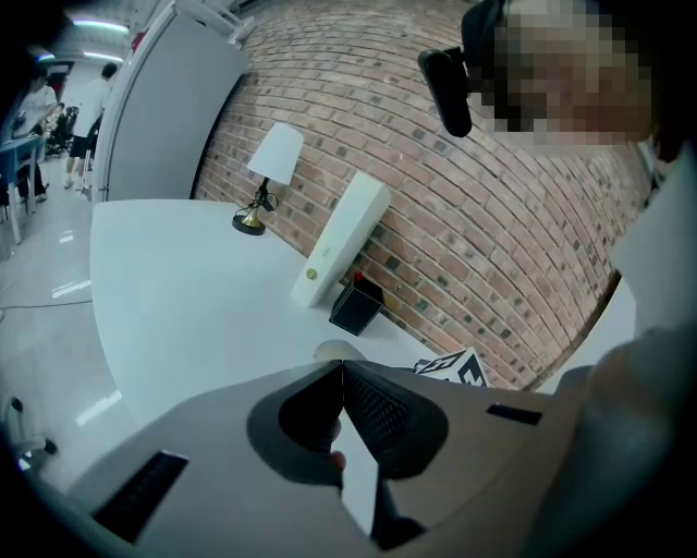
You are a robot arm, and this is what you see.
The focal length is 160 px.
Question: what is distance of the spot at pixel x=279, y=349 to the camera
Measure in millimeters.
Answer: approx. 275mm

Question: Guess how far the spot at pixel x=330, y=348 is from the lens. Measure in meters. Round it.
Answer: approx. 0.29m

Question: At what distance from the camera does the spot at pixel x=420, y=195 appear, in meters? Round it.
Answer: approx. 0.48m

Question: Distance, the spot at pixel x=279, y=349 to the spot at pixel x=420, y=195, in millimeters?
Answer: approx. 577mm

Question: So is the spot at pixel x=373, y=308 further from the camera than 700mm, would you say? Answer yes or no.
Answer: no

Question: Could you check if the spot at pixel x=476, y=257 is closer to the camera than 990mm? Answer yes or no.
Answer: yes

